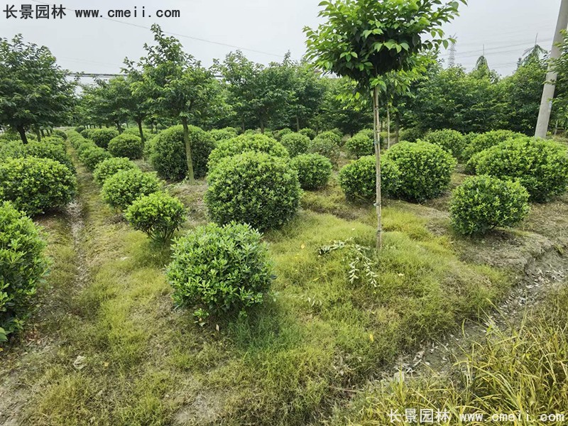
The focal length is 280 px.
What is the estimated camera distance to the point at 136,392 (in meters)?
1.96

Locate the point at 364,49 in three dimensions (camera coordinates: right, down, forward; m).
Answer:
(0.78, -1.59, 2.73)

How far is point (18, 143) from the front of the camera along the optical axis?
815 centimetres

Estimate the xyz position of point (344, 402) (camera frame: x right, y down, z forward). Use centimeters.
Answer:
(44, 136, 202)

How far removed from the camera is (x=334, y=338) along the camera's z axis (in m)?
2.35

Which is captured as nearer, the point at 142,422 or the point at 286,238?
the point at 142,422

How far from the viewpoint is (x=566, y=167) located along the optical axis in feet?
15.8

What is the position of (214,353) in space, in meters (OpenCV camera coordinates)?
(-0.55, 1.12, 2.23)

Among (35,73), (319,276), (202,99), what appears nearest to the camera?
(319,276)

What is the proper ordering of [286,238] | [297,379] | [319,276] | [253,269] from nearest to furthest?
[297,379]
[253,269]
[319,276]
[286,238]

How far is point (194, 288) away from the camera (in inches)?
94.0

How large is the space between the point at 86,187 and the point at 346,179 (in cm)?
699

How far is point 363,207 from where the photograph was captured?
505 centimetres

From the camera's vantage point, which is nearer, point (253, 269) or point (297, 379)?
point (297, 379)

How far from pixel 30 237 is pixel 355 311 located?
10.2ft

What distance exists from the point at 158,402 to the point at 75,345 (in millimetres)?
1099

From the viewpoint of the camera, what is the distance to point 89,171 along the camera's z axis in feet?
31.6

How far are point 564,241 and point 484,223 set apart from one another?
1264 millimetres

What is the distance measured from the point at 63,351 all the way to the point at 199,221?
9.11 feet

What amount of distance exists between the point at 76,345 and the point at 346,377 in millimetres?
2273

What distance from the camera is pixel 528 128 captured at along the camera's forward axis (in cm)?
933

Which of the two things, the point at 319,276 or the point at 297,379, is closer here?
the point at 297,379

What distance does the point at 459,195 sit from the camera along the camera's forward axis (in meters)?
3.91
